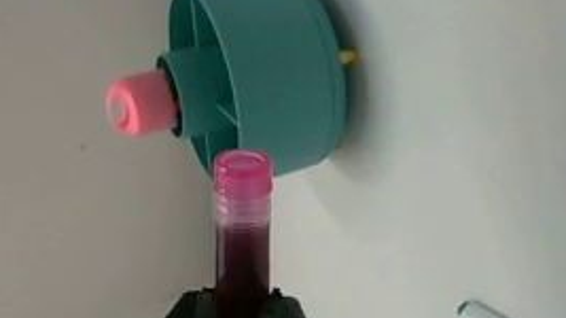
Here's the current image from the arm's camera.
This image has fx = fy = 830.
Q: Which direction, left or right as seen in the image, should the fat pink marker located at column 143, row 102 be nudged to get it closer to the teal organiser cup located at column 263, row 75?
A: right
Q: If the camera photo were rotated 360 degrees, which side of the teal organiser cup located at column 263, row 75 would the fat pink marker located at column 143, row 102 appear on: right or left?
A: left
